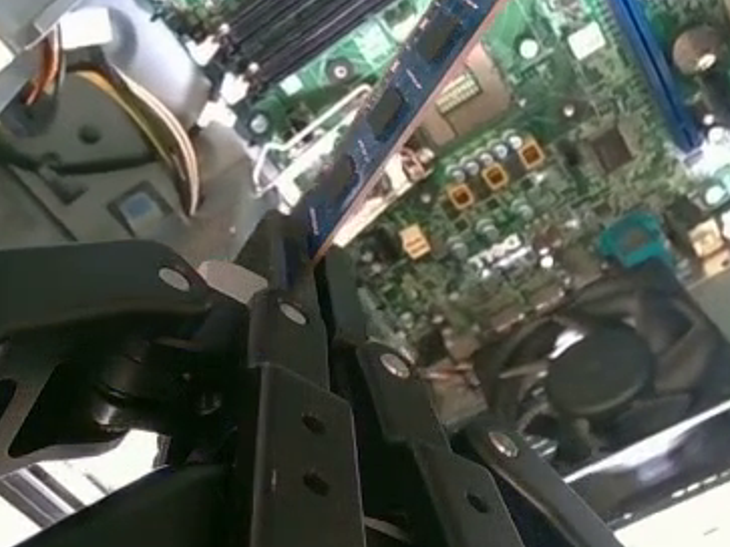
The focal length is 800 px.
The spot at pixel (445, 379) is it farther from camera than the spot at pixel (425, 403)?
yep
Which is closer: the spot at pixel (668, 13), the spot at pixel (312, 539)? Answer in a sentence.
The spot at pixel (312, 539) is nearer.
Say how far the spot at pixel (312, 539) is from the spot at pixel (445, 379). I need it in inches. Tell me briefly.
Roughly 13.1 inches.
Where along the depth axis is the spot at pixel (399, 505), counting from the camera? I need it in inches. Answer in a sentence.
It's about 3.7 inches away.
Estimate the camera's range to the spot at pixel (429, 475). I need it in inches. Tell me briefly.
Close to 3.6 inches.
Can you tell how far the spot at pixel (656, 334) is from the camera? I need it in inches. Answer in a sentence.
It's roughly 13.0 inches from the lens.
